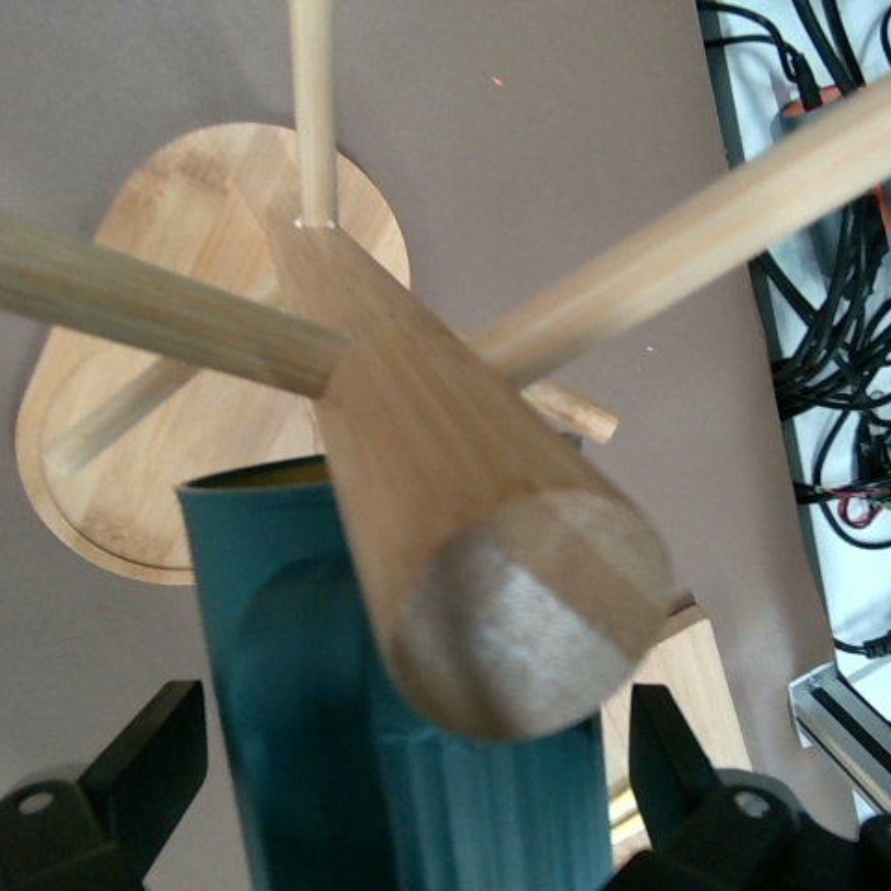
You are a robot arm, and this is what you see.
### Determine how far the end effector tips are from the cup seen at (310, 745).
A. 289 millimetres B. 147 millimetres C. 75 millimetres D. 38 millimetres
C.

